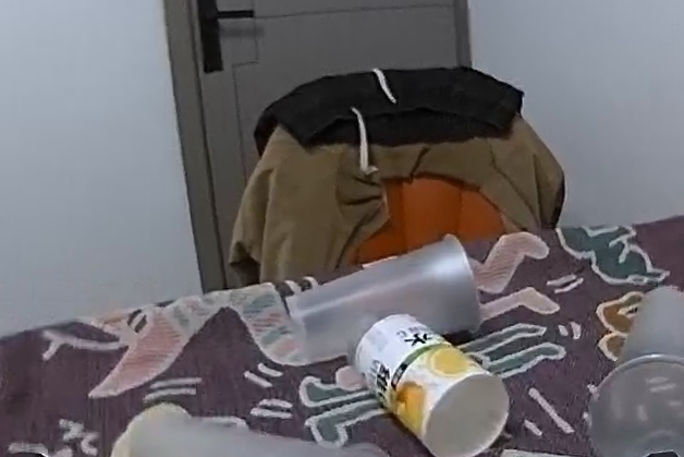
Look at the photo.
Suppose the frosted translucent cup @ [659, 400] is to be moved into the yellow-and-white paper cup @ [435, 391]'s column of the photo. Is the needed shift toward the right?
no
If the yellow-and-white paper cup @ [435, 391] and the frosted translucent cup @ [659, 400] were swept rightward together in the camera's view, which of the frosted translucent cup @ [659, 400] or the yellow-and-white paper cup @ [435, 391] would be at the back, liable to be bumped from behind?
the yellow-and-white paper cup
